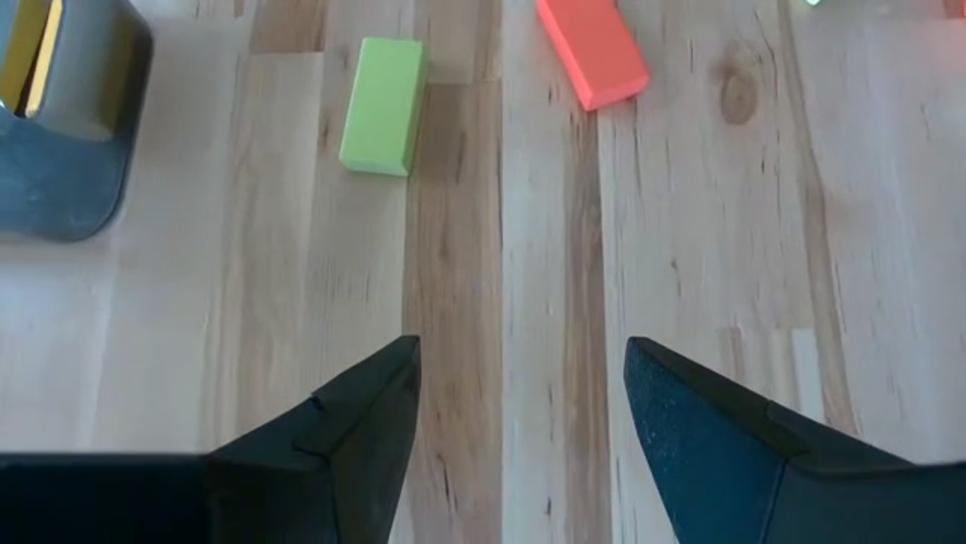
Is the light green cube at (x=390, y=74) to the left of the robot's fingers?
yes

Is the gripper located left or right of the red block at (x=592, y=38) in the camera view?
left

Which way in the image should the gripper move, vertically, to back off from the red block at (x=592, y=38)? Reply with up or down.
down

